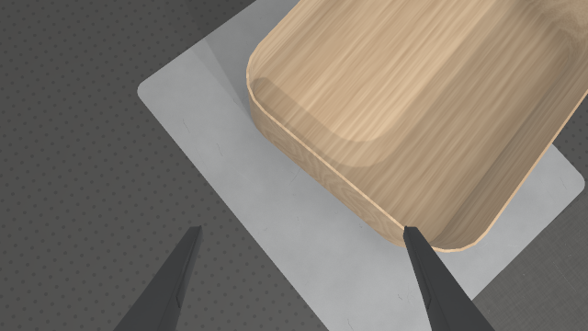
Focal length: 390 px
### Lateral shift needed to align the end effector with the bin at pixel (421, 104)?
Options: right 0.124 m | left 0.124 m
right 0.124 m

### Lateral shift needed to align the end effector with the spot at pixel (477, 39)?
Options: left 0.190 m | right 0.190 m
right 0.190 m

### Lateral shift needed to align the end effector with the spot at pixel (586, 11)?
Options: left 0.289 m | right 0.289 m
right 0.289 m

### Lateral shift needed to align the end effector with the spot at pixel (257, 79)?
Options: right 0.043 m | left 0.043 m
left 0.043 m

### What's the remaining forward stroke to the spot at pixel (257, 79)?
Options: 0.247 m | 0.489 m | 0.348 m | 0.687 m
0.247 m

